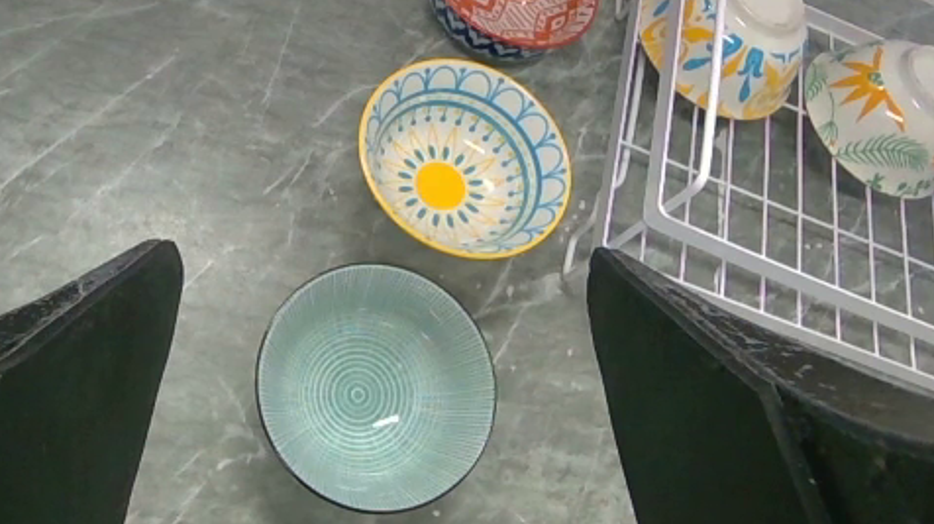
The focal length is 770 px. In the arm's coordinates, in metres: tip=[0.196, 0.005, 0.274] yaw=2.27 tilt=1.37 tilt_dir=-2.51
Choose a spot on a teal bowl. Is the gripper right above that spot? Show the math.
Teal bowl: pixel (375, 385)
Spot straight below the gripper: (235, 449)
Offset right in the picture ≈ 0.066 m
Offset up in the picture ≈ 0.032 m
Picture right, in the arm's axes = (cos(yaw), sin(yaw)) = (cos(2.27), sin(2.27)) = (-0.644, 0.765)
Picture up, in the arm's axes = (-sin(yaw), cos(yaw)) = (-0.765, -0.644)
Move = offset right × picture right + offset up × picture up = 0.066 × (-0.644, 0.765) + 0.032 × (-0.765, -0.644) = (-0.067, 0.030) m
Target = tip + move = (0.196, 0.005) + (-0.067, 0.030) = (0.129, 0.035) m
Length of the move = √((-0.067)² + 0.030²) = 0.073 m
Lined up (within 0.02 m)? 0.073 ≥ 0.02, so no
